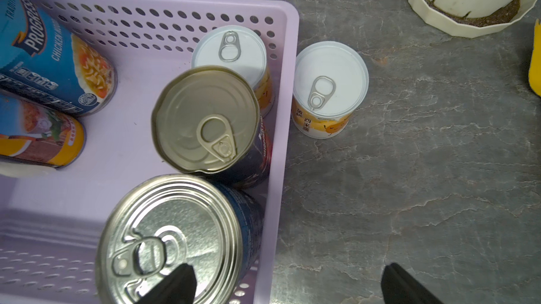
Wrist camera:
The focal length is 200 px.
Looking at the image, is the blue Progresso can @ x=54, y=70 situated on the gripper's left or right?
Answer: left
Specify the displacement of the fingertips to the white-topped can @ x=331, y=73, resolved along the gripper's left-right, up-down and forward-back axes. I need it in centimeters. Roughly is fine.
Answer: right by 4 cm, then up by 7 cm, then forward by 15 cm
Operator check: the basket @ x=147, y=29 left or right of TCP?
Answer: left
